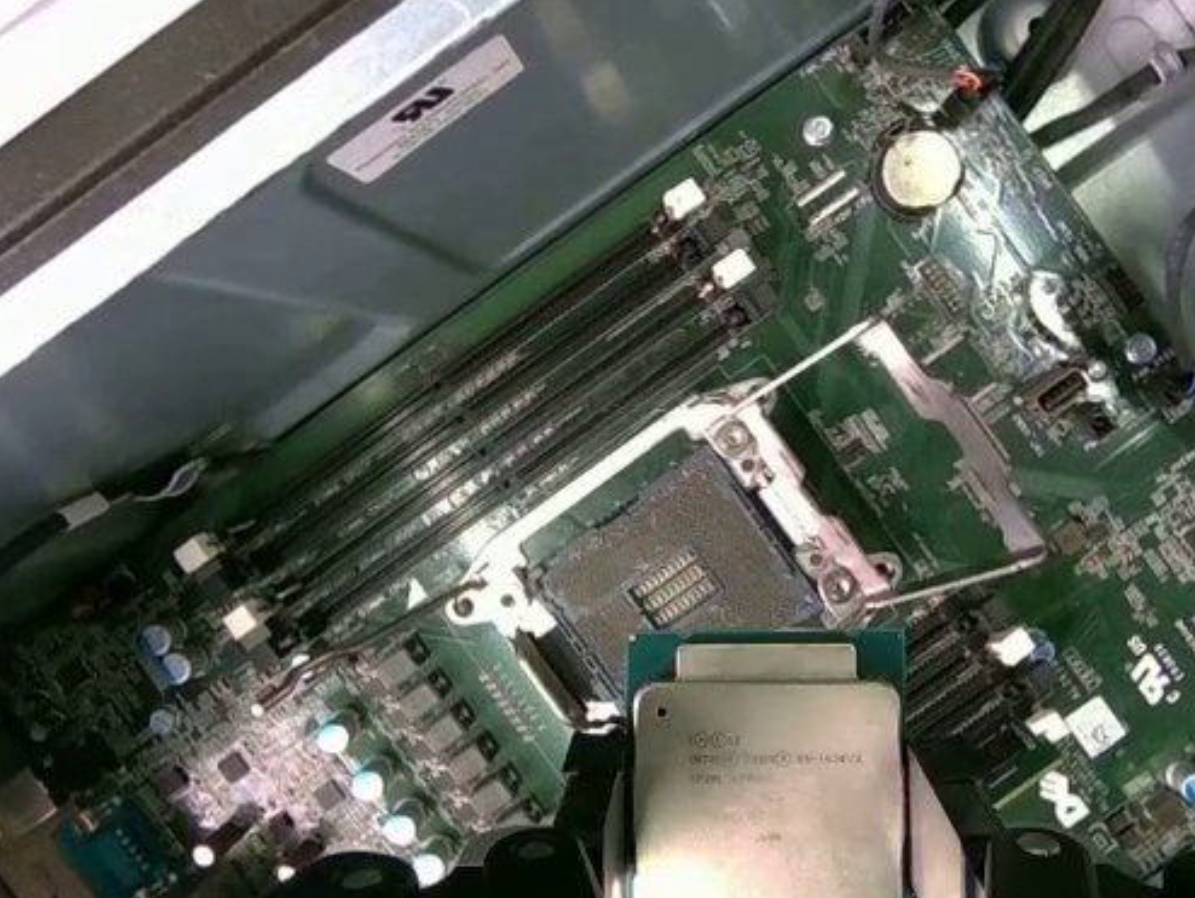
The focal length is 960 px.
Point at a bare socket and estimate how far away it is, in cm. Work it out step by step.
Position in the image: (666, 582)
Endpoints: (591, 651), (763, 525)
Size in pixels = √((763 - 591)² + (651 - 525)²) = 213 px
Physical size ≈ 5.5 cm
Distance from the camera = focal length · physical size / size in pixels = 960 · 5.5 / 213 = 24.8 cm
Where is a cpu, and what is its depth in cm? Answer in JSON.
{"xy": [765, 804], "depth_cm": 14.5}
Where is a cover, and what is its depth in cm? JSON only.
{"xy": [959, 436], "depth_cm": 24.8}
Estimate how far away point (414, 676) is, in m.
0.247
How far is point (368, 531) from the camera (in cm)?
24.7
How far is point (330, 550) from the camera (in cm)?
24.7
